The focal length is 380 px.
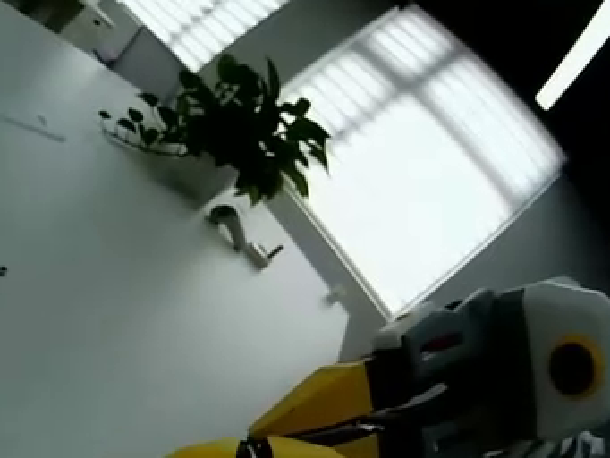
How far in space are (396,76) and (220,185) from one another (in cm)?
224.5

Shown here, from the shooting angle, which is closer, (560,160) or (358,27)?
(560,160)

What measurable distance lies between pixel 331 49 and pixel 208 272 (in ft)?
8.392

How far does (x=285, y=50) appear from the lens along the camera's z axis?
108.22 inches

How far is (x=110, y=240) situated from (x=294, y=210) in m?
2.196

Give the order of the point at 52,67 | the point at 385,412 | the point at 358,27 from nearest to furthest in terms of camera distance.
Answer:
the point at 385,412
the point at 52,67
the point at 358,27

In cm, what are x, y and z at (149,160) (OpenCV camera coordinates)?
(-33.6, -15.9, 77.8)

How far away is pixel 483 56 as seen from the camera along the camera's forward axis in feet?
8.259

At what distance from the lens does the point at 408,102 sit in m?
2.613

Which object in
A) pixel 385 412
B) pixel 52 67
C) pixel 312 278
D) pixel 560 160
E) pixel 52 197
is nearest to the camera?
pixel 385 412

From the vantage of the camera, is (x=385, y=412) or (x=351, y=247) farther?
(x=351, y=247)

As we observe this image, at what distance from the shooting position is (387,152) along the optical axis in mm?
2596

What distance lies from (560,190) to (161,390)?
2870mm

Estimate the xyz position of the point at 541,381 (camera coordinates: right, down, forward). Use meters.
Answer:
(0.109, 0.063, 0.137)

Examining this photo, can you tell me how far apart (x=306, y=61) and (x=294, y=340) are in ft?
8.010

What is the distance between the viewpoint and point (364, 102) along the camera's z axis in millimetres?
2661

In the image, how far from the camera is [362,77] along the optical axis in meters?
2.689

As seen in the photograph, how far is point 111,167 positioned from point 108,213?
0.500 feet

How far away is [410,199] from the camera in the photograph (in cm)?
253.6

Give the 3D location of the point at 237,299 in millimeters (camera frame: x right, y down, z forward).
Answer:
(-119, 124, 656)

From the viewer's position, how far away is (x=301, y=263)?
1.745 m

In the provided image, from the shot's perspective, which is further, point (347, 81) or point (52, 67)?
point (347, 81)

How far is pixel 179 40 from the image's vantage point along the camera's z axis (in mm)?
3121
